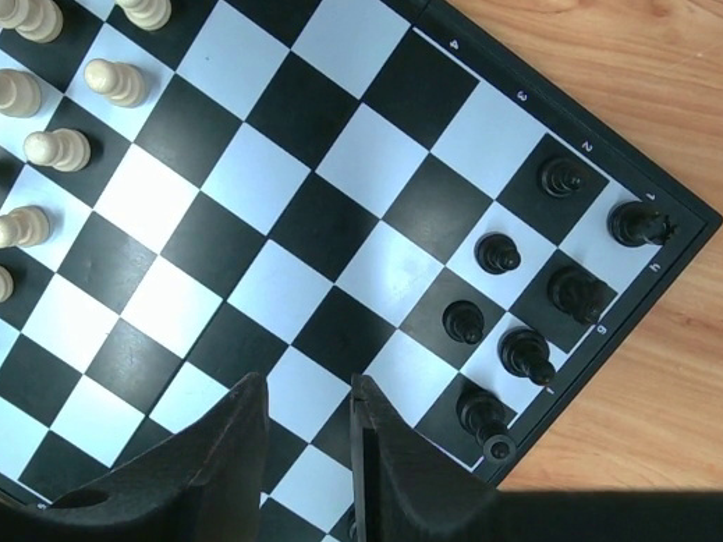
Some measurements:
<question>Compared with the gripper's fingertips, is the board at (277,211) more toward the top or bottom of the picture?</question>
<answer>Top.</answer>
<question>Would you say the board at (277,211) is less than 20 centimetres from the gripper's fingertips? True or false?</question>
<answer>True.</answer>
